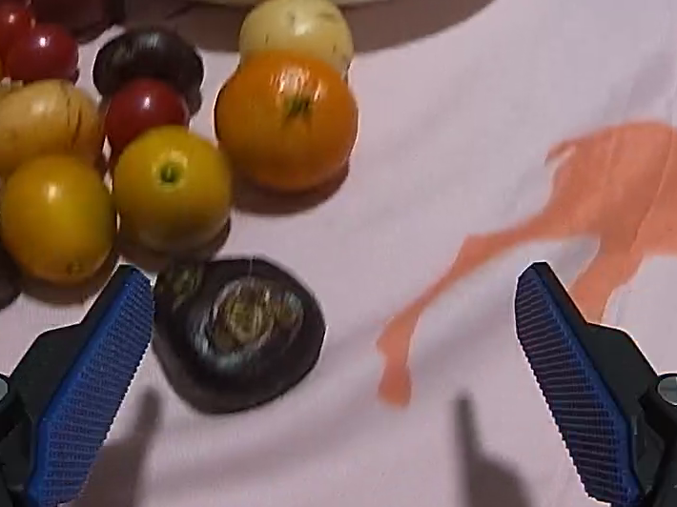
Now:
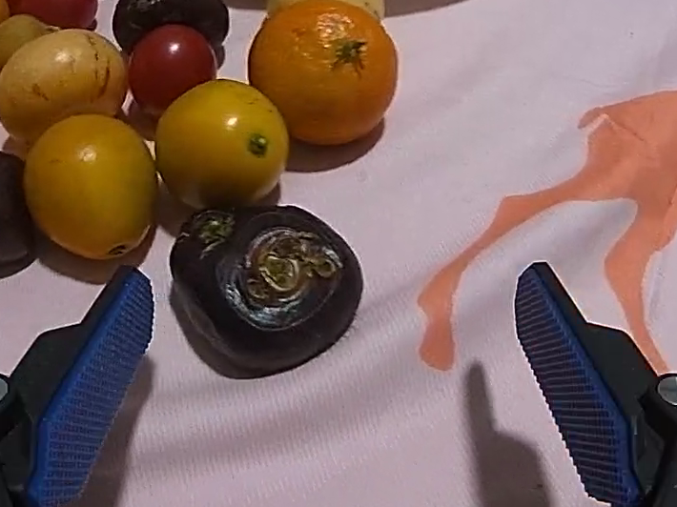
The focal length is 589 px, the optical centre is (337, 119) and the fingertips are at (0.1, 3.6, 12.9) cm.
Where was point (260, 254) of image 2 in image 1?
[226, 305]
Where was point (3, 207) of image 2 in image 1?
out of view
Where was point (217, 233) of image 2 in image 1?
[188, 285]
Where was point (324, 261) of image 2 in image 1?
[287, 309]
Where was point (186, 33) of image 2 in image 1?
[158, 87]
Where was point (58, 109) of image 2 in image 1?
[34, 154]
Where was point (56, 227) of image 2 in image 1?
[34, 258]
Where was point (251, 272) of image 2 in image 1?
[218, 321]
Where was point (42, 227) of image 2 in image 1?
[21, 261]
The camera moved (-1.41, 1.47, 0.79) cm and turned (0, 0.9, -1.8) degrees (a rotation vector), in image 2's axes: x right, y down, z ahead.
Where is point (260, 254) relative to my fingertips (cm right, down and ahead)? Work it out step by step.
In image 1: (226, 305)
Lens distortion: too large to triangulate
Depth by eye ≈ 13.5 cm
Right of the camera = (x − centre x) × depth ÷ focal length = (260 − 337) × 13.5 ÷ 589 = -1.8 cm
Down from the camera = (y − centre y) × depth ÷ focal length = (254 − 119) × 13.5 ÷ 589 = 3.1 cm
From the fingertips = (right, down, depth) − fingertips = (-1.8, 3.1, 13.5) − (0.1, 3.6, 12.9) = (-1.9, -0.5, 0.6) cm
Is that point where the fingertips would close? maybe
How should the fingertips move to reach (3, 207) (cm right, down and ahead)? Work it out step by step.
In image 1: out of view, so can't triangulate
Depth by eye ≈ 14.0 cm
Right of the camera ≈ -9.1 cm
Down from the camera ≈ 2.4 cm
From the fingertips = (right, down, depth) − fingertips = (-9.1, 2.4, 14.0) − (0.1, 3.6, 12.9) = (-9.2, -1.2, 1.1) cm
Is that point where the fingertips would close? no
